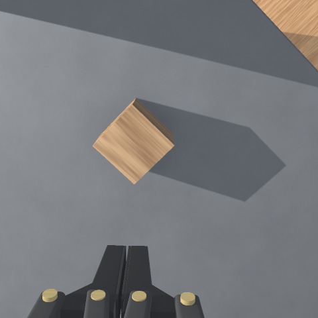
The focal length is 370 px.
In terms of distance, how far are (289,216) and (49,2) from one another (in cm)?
36.1

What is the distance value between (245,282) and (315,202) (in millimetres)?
131

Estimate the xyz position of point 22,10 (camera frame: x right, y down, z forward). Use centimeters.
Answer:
(-14.3, -15.5, 38.8)

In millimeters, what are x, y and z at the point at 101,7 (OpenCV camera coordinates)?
(-60, -157, 387)

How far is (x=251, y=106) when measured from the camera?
0.415 meters

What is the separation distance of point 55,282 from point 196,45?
0.337 metres

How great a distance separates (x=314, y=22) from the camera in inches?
44.36

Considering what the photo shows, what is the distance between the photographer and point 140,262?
0.456ft

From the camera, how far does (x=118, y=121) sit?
36.1 cm

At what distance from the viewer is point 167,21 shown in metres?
0.391

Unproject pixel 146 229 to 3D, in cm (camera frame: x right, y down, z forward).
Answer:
(-1.6, 8.6, 45.6)

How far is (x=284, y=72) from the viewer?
15.97 inches

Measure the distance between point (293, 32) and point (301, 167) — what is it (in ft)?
2.744

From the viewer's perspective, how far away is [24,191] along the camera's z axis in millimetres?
442

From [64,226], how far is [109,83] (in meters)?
0.183

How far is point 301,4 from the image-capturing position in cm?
111.3

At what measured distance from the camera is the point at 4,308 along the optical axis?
487 millimetres
